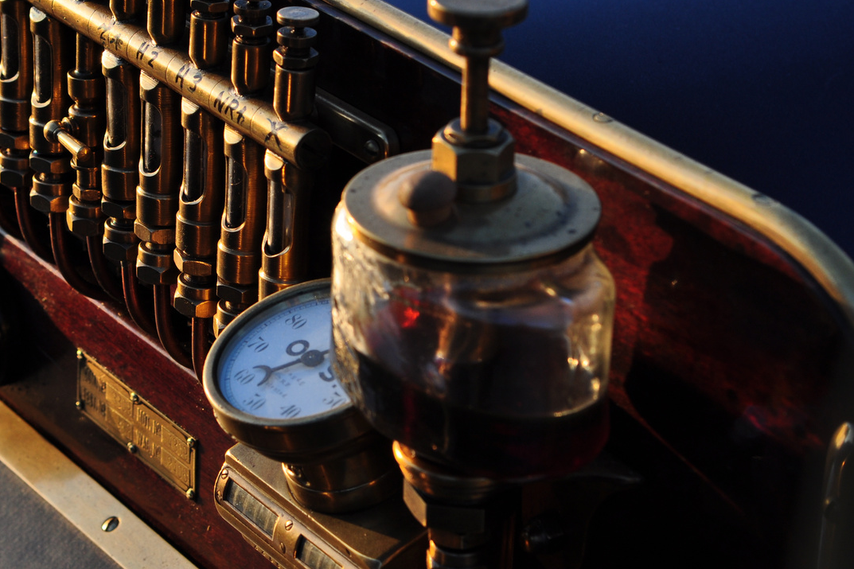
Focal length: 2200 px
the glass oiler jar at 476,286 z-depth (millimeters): 667
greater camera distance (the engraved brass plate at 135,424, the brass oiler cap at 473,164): engraved brass plate
